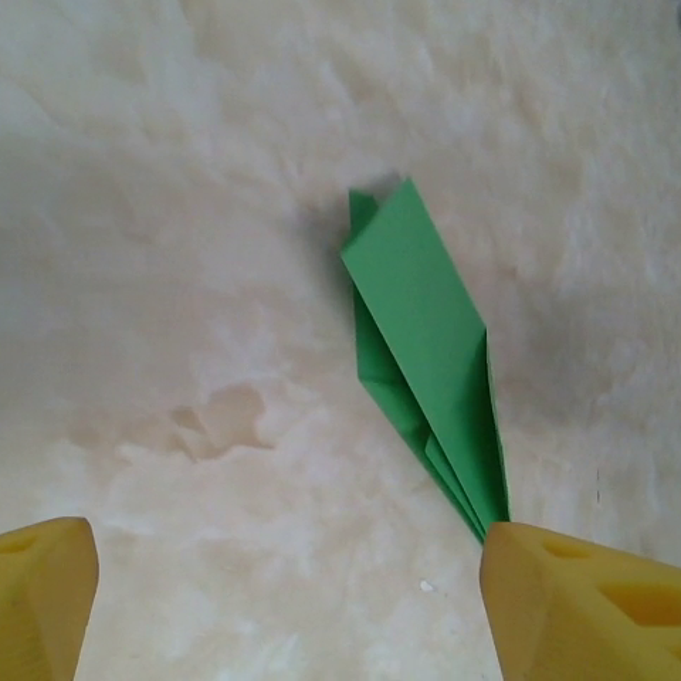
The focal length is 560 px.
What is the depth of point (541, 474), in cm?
32.3
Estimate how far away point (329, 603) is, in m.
0.23
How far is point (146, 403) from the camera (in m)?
0.20
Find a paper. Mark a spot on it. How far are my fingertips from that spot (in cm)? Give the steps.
Where the fingertips would meet: pixel (289, 549), depth ~ 9.4 cm
Paper: pixel (422, 332), depth ~ 26.0 cm
Ahead = object depth - fingertip depth = 26.0 - 9.4 = 16.6 cm
Right of the fingertips ~ 6.3 cm
Down from the fingertips ~ -4.0 cm
Distance = sqrt(ahead**2 + right**2 + down**2) = sqrt(16.6**2 + 6.3**2 + (-4.0)**2) = 18.2 cm
